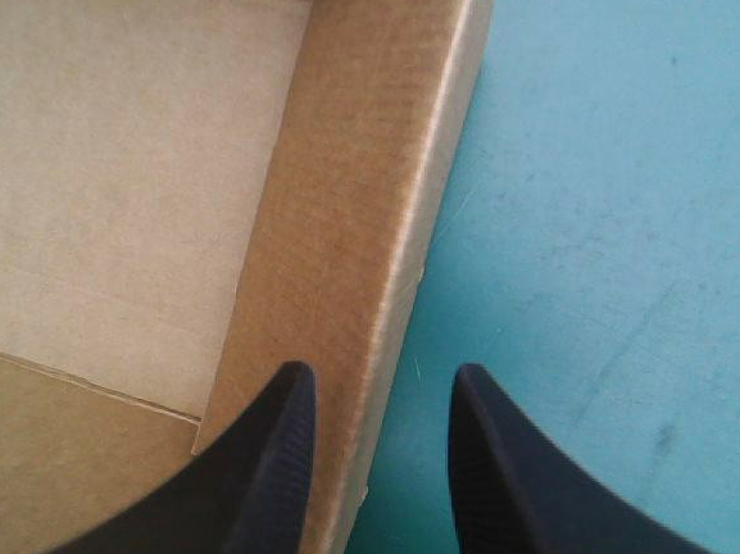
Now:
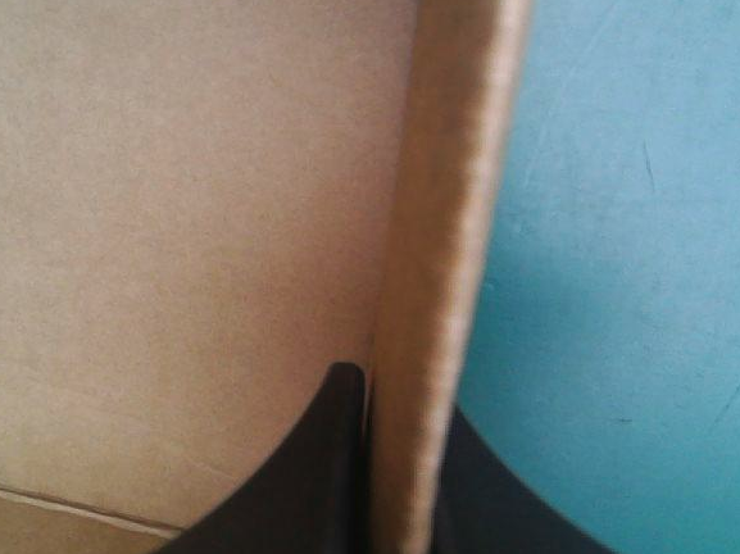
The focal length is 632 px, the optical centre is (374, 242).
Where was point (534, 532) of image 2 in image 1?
on the gripper
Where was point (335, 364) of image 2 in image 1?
on the gripper
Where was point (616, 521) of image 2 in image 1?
out of view
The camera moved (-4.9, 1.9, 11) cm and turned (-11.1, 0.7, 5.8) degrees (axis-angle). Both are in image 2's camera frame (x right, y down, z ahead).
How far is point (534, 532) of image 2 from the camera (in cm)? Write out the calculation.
Match in image 1: it moves with the camera, so can't triangulate
Depth ≈ 6.8 cm
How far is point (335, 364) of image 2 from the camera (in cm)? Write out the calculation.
Match in image 1: it moves with the camera, so can't triangulate
Depth ≈ 11.7 cm
